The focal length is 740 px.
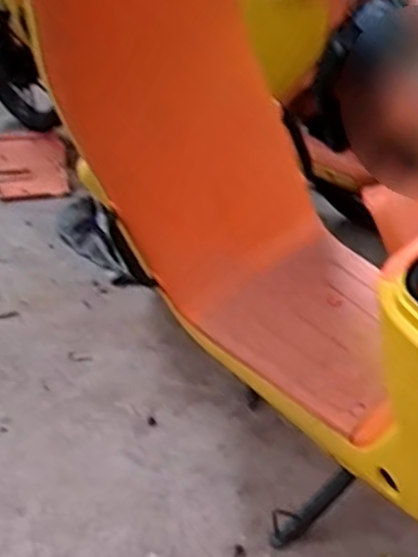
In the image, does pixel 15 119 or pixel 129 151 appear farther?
pixel 15 119

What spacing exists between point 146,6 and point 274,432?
0.66 meters

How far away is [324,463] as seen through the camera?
1124mm

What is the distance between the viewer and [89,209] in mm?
1675

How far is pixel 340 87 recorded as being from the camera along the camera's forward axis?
5.608ft

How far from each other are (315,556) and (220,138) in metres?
0.62

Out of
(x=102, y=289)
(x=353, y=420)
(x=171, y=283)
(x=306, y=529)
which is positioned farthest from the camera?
(x=102, y=289)

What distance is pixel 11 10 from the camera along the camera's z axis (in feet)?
5.64

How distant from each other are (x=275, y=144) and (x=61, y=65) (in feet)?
1.06

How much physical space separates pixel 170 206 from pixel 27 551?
0.53 metres

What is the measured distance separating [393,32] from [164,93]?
779mm

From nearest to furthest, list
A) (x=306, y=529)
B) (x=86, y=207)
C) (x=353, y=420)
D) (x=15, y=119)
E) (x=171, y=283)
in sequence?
(x=353, y=420)
(x=306, y=529)
(x=171, y=283)
(x=86, y=207)
(x=15, y=119)

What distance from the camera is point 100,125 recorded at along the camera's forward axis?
1.07 m

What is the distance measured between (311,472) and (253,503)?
106 millimetres

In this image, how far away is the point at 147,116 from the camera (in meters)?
1.09

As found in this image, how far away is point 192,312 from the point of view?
3.738ft

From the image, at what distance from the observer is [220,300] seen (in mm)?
1140

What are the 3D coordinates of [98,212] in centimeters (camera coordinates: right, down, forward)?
(-23.7, -13.8, 164.0)

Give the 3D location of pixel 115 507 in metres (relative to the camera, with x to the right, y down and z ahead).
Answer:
(-0.137, 0.333, 1.052)

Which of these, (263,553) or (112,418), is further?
(112,418)

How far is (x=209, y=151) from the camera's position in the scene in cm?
111.7

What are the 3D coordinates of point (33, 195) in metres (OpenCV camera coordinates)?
(-0.389, -0.179, 1.705)

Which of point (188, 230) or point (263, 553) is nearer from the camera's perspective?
point (263, 553)
